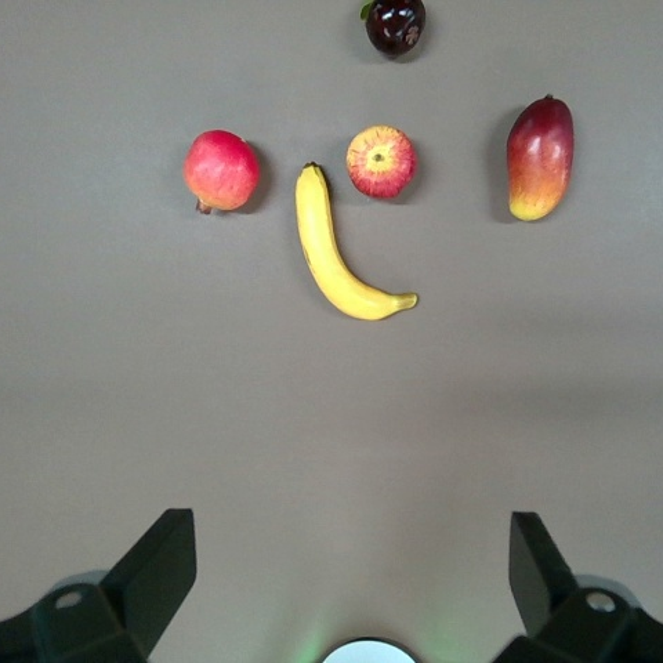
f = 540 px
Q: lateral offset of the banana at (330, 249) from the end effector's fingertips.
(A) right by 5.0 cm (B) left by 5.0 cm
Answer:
B
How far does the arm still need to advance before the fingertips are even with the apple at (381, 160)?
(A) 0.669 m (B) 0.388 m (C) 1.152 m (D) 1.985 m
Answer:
B
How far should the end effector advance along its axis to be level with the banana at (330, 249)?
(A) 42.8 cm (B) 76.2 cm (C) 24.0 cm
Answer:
A
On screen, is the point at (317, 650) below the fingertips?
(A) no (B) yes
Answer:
B
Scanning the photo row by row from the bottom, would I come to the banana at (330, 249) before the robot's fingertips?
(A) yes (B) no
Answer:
B
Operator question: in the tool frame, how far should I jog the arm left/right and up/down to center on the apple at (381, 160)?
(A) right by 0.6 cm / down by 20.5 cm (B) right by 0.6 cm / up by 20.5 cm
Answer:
B
